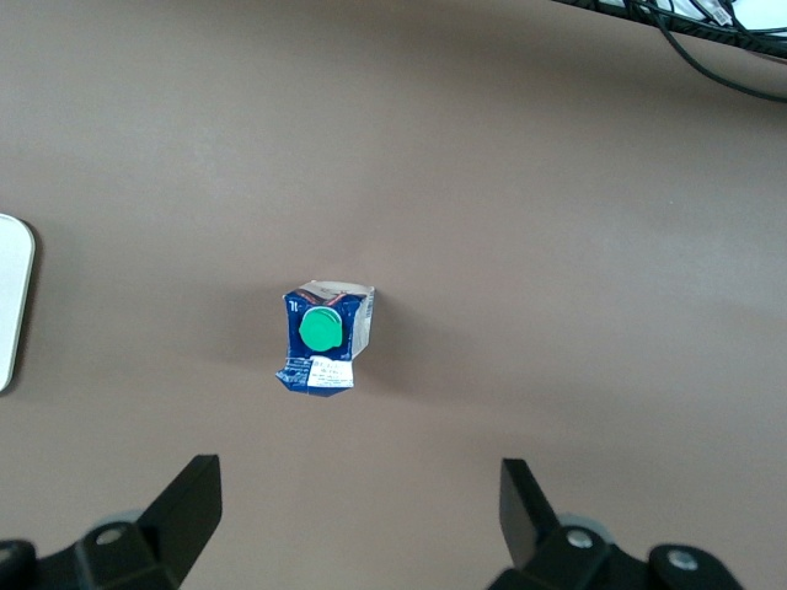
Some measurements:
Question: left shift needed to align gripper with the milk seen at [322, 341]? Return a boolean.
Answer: true

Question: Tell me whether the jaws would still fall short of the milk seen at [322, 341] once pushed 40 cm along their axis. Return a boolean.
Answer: false

